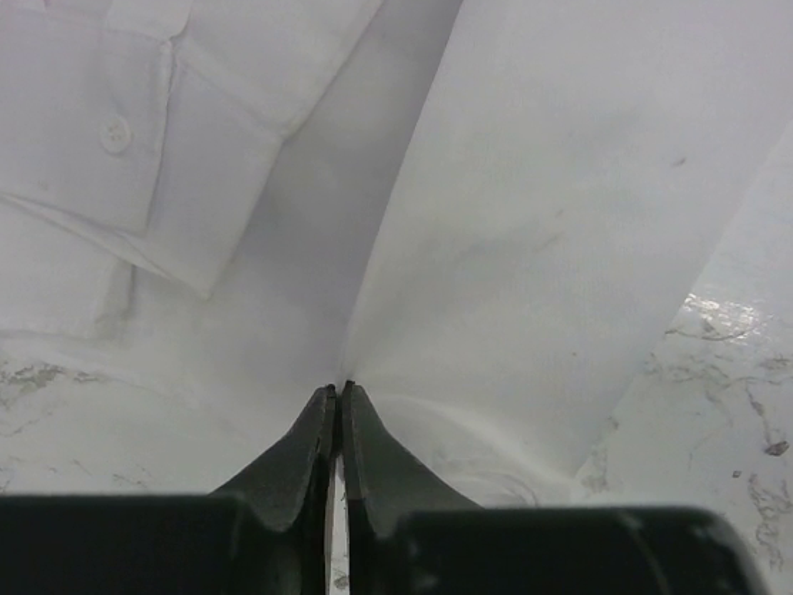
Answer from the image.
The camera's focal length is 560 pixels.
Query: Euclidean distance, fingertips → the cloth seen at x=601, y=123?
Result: roughly 10.4 cm
